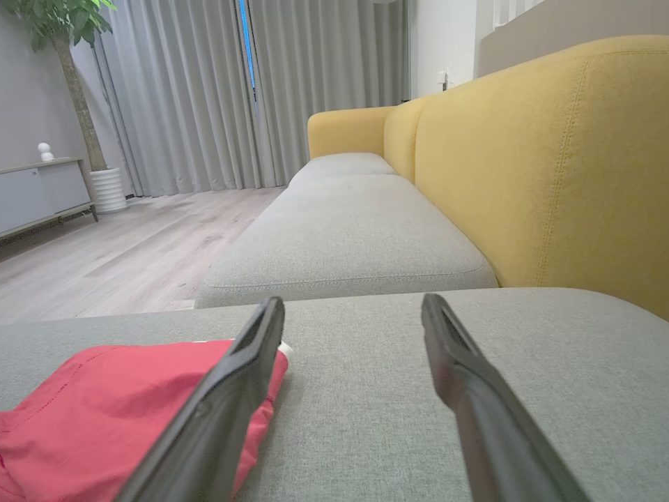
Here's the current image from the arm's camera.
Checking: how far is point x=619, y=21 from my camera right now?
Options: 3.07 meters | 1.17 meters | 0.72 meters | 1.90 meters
0.72 meters
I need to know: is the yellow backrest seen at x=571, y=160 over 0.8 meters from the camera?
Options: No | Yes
No
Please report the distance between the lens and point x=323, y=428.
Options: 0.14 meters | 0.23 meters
0.23 meters
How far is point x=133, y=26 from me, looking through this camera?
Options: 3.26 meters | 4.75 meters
3.26 meters
